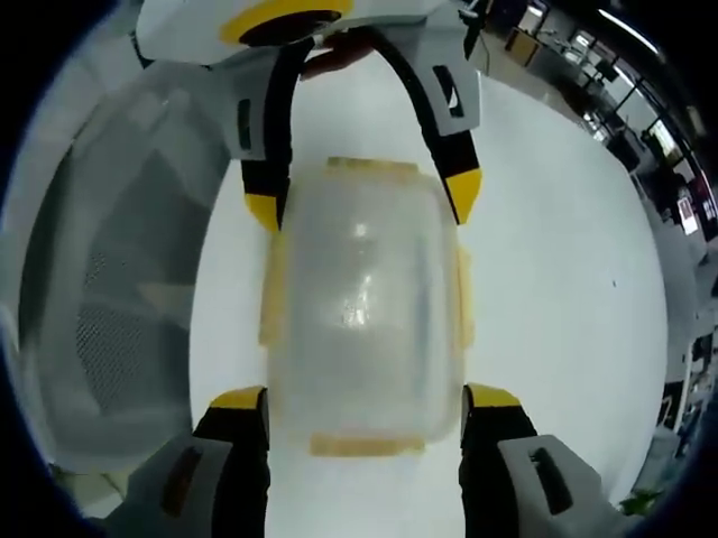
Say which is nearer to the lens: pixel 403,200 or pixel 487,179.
pixel 403,200

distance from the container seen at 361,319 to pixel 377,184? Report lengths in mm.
117

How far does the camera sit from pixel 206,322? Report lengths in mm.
181

